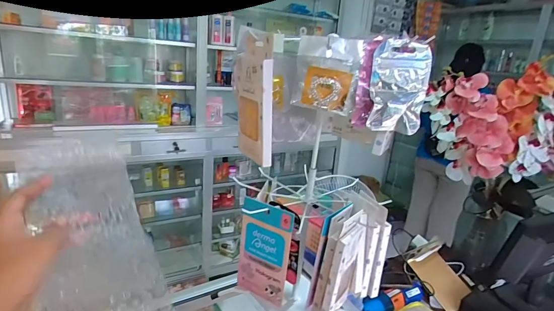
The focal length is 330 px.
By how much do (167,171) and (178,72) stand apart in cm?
59.8

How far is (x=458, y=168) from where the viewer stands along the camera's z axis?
106.7cm

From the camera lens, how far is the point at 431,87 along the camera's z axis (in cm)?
111.5

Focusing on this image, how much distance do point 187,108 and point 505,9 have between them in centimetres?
223.4

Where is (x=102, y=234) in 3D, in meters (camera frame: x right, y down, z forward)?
(-0.194, 0.088, 0.365)

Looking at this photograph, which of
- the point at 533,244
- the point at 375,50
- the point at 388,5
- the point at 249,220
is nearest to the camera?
the point at 375,50

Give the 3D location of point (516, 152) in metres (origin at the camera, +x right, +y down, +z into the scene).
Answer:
(0.669, -0.008, 0.913)

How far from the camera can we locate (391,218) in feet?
8.945

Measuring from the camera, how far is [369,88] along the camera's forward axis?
1.130ft

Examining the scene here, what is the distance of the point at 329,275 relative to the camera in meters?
0.418

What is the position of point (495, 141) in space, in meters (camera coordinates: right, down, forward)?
(0.616, -0.039, 0.924)

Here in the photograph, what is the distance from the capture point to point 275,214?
428 millimetres

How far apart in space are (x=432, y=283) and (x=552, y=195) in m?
0.609

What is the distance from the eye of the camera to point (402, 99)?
0.343 meters

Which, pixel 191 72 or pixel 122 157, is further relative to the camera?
pixel 191 72

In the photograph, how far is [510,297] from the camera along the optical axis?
0.890m

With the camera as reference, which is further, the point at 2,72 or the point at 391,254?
the point at 2,72

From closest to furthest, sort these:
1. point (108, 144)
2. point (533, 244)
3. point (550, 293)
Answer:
point (533, 244), point (550, 293), point (108, 144)

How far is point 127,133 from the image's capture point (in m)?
1.688

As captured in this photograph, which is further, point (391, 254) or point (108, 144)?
point (108, 144)

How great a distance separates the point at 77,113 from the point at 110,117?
271 mm

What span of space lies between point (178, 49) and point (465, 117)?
5.423 feet

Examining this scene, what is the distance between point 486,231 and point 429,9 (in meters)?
1.985
